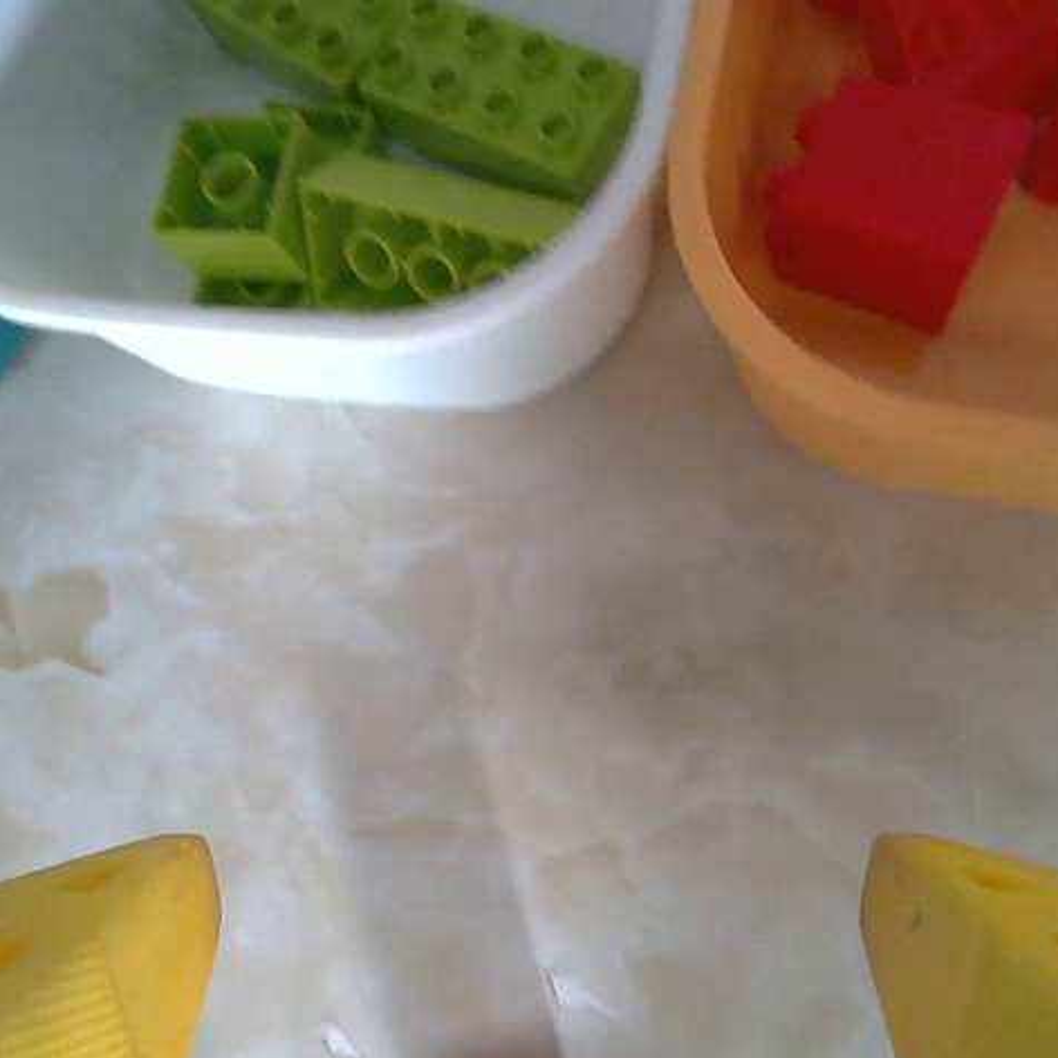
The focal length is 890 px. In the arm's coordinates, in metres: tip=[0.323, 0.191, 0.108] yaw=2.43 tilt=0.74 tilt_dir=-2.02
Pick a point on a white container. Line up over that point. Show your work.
White container: pixel (45, 101)
Spot straight below the gripper: (644, 832)
Offset right in the picture ≈ -0.133 m
Offset up in the picture ≈ 0.169 m
Picture right, in the arm's axes = (cos(yaw), sin(yaw)) = (cos(2.43), sin(2.43)) = (-0.757, 0.653)
Picture up, in the arm's axes = (-sin(yaw), cos(yaw)) = (-0.653, -0.757)
Move = offset right · picture right + offset up · picture up = -0.133 · (-0.757, 0.653) + 0.169 · (-0.653, -0.757) = (-0.010, -0.215) m
Goal = tip + move = (0.323, 0.191) + (-0.010, -0.215) = (0.313, -0.024) m
Length of the move = √((-0.010)² + (-0.215)²) = 0.215 m
Lined up before the move (within 0.02 m)? 0.215 ≥ 0.02, so no
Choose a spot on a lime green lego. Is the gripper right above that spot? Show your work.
Lime green lego: pixel (314, 45)
Spot straight below the gripper: (644, 832)
Offset right in the picture ≈ -0.071 m
Offset up in the picture ≈ 0.187 m
Picture right, in the arm's axes = (cos(yaw), sin(yaw)) = (cos(2.43), sin(2.43)) = (-0.757, 0.653)
Picture up, in the arm's axes = (-sin(yaw), cos(yaw)) = (-0.653, -0.757)
Move = offset right · picture right + offset up · picture up = -0.071 · (-0.757, 0.653) + 0.187 · (-0.653, -0.757) = (-0.068, -0.188) m
Goal = tip + move = (0.323, 0.191) + (-0.068, -0.188) = (0.255, 0.003) m
Length of the move = √((-0.068)² + (-0.188)²) = 0.200 m
Lined up (within 0.02 m)? 0.200 ≥ 0.02, so no
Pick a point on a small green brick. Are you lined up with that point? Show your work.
Small green brick: pixel (229, 211)
Spot straight below the gripper: (644, 832)
Offset right in the picture ≈ -0.083 m
Offset up in the picture ≈ 0.134 m
Picture right, in the arm's axes = (cos(yaw), sin(yaw)) = (cos(2.43), sin(2.43)) = (-0.757, 0.653)
Picture up, in the arm's axes = (-sin(yaw), cos(yaw)) = (-0.653, -0.757)
Move = offset right · picture right + offset up · picture up = -0.083 · (-0.757, 0.653) + 0.134 · (-0.653, -0.757) = (-0.025, -0.156) m
Goal = tip + move = (0.323, 0.191) + (-0.025, -0.156) = (0.298, 0.035) m
Length of the move = √((-0.025)² + (-0.156)²) = 0.158 m
Lined up (within 0.02 m)? 0.158 ≥ 0.02, so no
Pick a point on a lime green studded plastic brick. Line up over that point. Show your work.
Lime green studded plastic brick: pixel (487, 95)
Spot straight below the gripper: (644, 832)
Offset right in the picture ≈ -0.027 m
Offset up in the picture ≈ 0.164 m
Picture right, in the arm's axes = (cos(yaw), sin(yaw)) = (cos(2.43), sin(2.43)) = (-0.757, 0.653)
Picture up, in the arm's axes = (-sin(yaw), cos(yaw)) = (-0.653, -0.757)
Move = offset right · picture right + offset up · picture up = -0.027 · (-0.757, 0.653) + 0.164 · (-0.653, -0.757) = (-0.087, -0.142) m
Goal = tip + move = (0.323, 0.191) + (-0.087, -0.142) = (0.236, 0.049) m
Length of the move = √((-0.087)² + (-0.142)²) = 0.167 m
Lined up before the move (within 0.02 m)? 0.167 ≥ 0.02, so no
